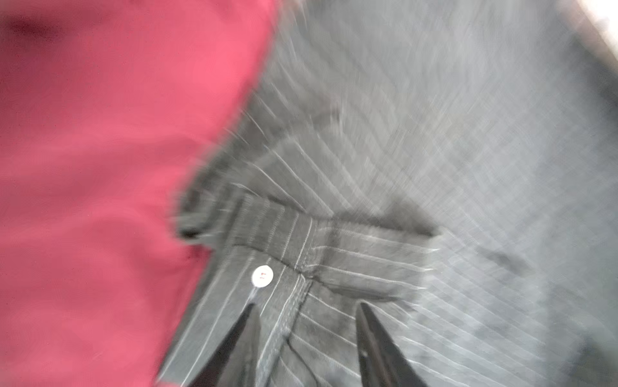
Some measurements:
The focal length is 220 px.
- What forward advance puts the fingertips level with the grey pinstriped shirt seen at (378, 184)? Tell me briefly.
- The grey pinstriped shirt seen at (378, 184) is 88 mm ahead.
- In the direction the fingers point, how far is the white button seen at (262, 273) ahead of the jaws? Tell me briefly.
- Around 36 mm forward.
- How far laterally do the gripper fingers have to travel to be aligned with the grey pinstriped shirt seen at (378, 184)? Tell me briefly.
- Maybe 56 mm right.
- is the white button seen at (262, 273) more right than the gripper fingers
True or false?
- False.
